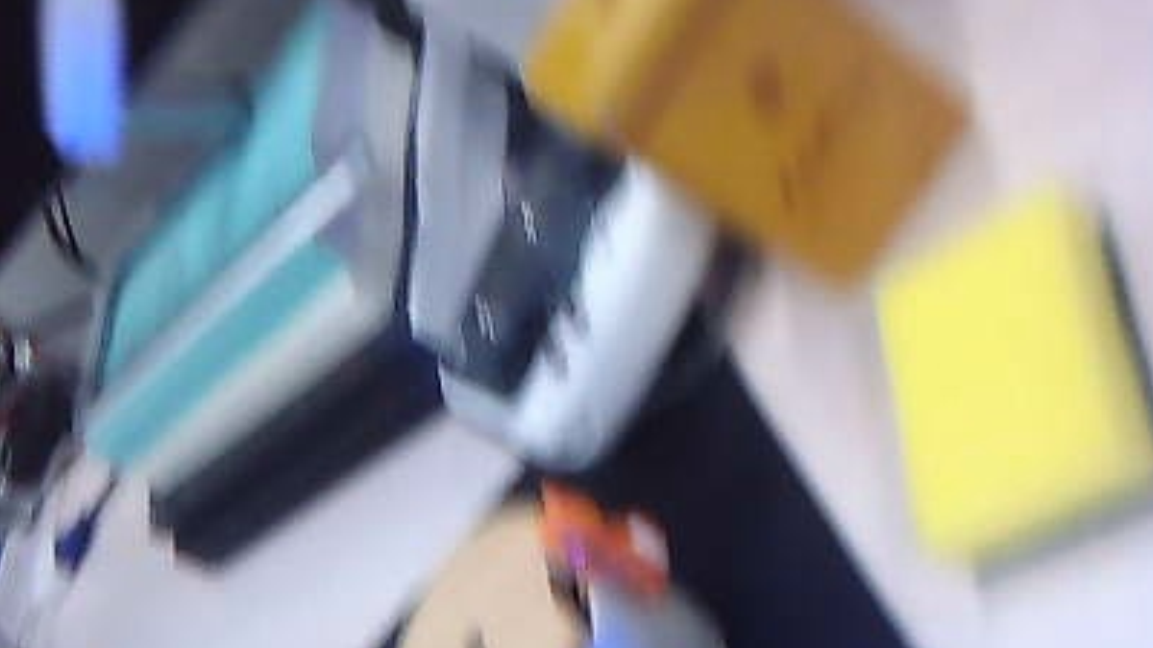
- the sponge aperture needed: 7 centimetres
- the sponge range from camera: 37 centimetres
